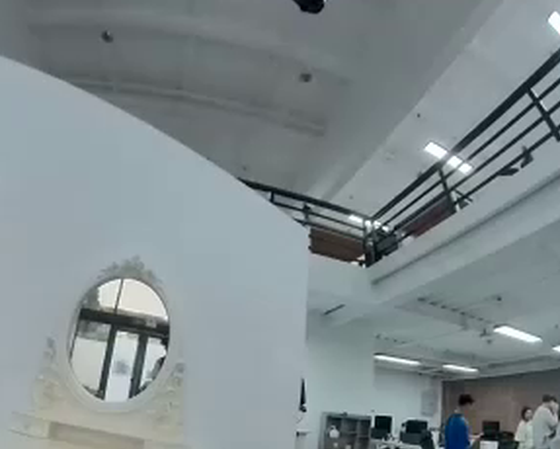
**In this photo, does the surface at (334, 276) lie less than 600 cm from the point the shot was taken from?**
yes

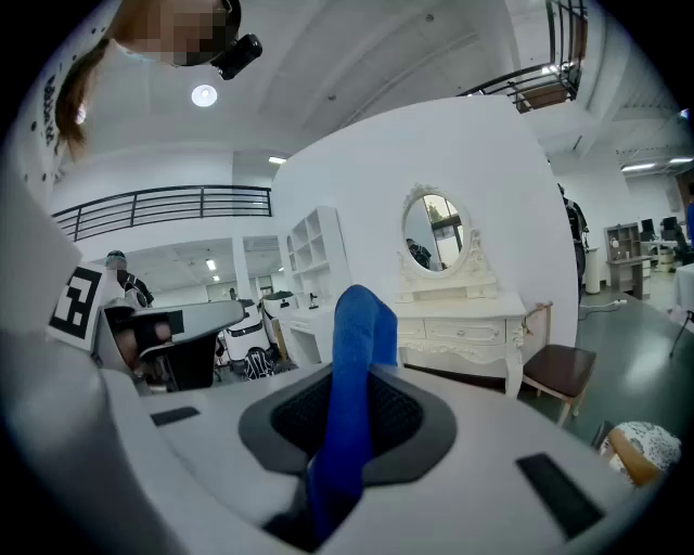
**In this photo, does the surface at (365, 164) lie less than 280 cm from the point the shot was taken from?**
yes

